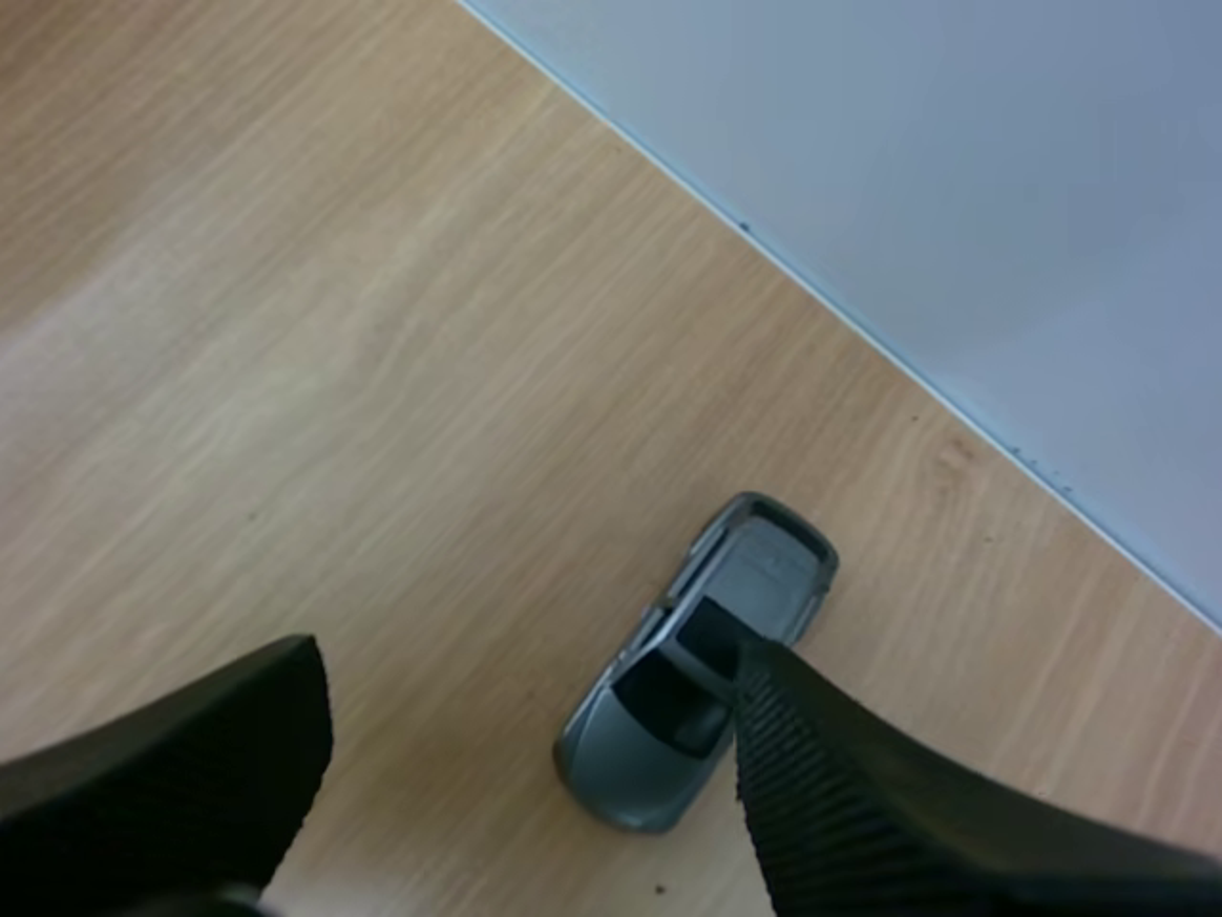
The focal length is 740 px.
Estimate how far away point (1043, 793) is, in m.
0.15
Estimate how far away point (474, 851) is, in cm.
13.6
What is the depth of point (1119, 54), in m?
0.10
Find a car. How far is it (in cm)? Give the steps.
Location: (646, 736)
Edge pixels: (594, 812), (799, 518)
Apparent size = √((799 − 594)² + (812 − 518)²) = 358 px
Physical size ≈ 6.5 cm
Depth = focal length × physical size / apparent size = 740 × 6.5 / 358 = 13.4 cm
